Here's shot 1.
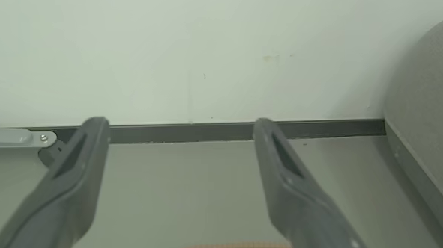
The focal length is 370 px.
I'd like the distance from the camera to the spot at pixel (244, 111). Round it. 81 cm
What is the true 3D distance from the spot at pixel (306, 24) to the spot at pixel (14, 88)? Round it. 58 cm
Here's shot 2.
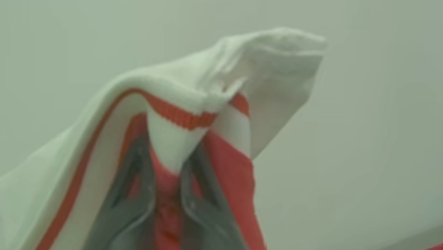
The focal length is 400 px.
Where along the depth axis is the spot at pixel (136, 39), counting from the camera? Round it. 60 cm
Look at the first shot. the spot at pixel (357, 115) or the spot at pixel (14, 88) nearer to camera the spot at pixel (14, 88)
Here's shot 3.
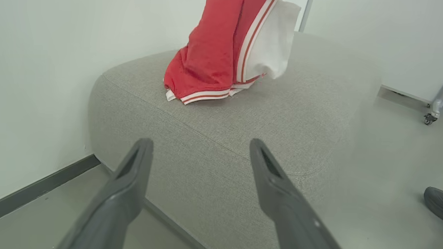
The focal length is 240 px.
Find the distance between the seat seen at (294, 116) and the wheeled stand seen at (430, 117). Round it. 148 cm
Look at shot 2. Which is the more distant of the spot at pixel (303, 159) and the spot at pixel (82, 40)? the spot at pixel (303, 159)
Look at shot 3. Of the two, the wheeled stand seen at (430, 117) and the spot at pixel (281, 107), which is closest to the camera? the spot at pixel (281, 107)
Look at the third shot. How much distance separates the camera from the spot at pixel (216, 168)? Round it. 40 cm
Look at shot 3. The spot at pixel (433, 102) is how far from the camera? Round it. 151 cm
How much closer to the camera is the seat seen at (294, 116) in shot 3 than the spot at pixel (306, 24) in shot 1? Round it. 21 cm
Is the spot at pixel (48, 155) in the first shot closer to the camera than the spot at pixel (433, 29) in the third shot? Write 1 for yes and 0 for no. 1
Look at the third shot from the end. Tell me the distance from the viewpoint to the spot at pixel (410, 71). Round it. 70 cm
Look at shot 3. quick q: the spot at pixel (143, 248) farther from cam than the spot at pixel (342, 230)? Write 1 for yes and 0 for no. 0
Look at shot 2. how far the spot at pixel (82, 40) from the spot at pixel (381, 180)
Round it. 69 cm
